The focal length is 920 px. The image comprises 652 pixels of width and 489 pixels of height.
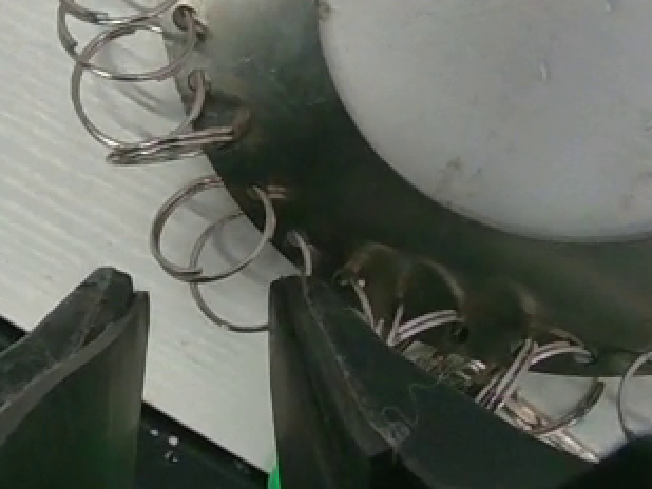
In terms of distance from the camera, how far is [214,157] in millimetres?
167

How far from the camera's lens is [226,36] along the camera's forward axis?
0.510 feet

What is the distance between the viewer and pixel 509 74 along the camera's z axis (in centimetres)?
15.3

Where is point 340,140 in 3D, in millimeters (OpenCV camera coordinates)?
(2, -19, 162)

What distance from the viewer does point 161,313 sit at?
0.187 meters

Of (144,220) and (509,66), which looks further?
(144,220)

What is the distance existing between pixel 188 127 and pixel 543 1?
64 mm

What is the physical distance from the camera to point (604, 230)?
0.538ft

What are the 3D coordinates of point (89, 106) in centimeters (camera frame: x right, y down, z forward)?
(-4.4, -2.6, 16.6)

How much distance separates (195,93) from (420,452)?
3.98 inches

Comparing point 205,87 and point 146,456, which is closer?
point 205,87

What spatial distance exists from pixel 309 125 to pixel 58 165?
0.166ft

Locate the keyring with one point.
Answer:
(252, 5)

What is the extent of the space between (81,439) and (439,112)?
9.1 centimetres

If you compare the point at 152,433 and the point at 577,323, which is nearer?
the point at 577,323

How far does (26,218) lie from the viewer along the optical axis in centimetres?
18.1

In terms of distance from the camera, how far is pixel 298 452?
116mm

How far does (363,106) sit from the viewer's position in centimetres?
15.9
